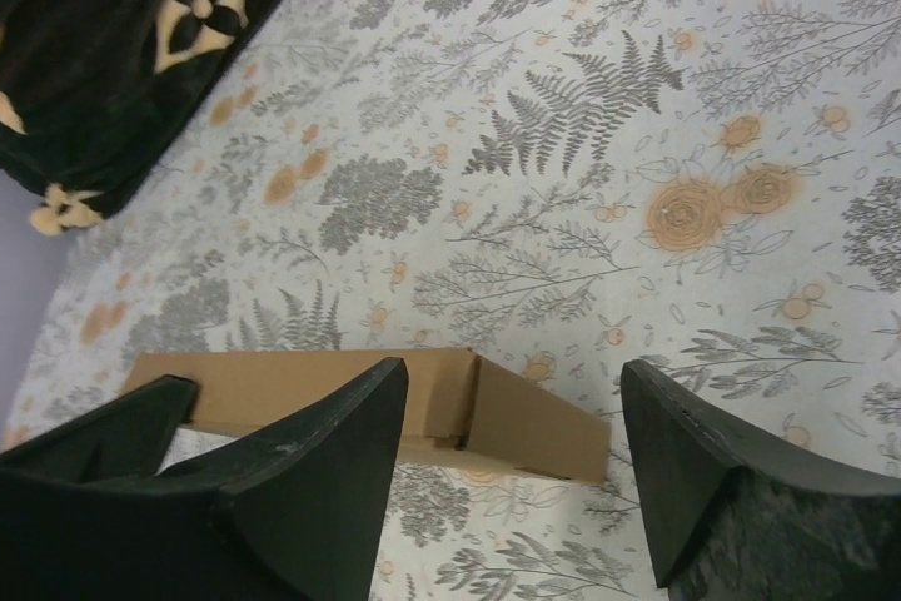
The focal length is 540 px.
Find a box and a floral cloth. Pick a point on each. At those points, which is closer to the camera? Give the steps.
Box: at (486, 425), depth ≈ 17.7 cm
Floral cloth: at (711, 187), depth ≈ 29.6 cm
Compare the depths: 17.7 < 29.6
Closer: box
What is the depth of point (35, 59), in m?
0.518
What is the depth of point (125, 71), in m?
0.551
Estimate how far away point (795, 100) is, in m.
0.290
